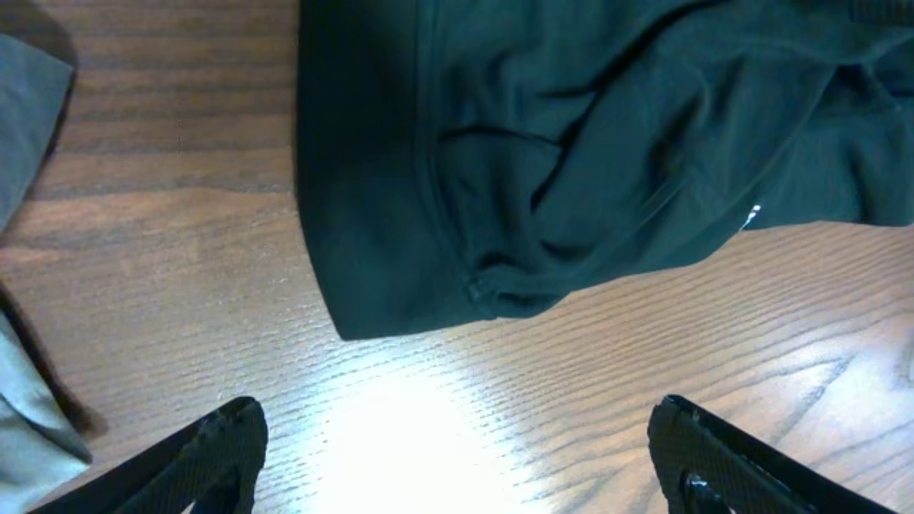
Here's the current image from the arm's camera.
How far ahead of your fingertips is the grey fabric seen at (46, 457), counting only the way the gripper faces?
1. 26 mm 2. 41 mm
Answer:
2
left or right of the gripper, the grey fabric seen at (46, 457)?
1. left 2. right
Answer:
1
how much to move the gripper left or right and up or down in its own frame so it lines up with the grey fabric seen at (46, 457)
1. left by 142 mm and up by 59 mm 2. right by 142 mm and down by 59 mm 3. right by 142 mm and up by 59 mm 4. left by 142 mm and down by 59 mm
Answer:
4
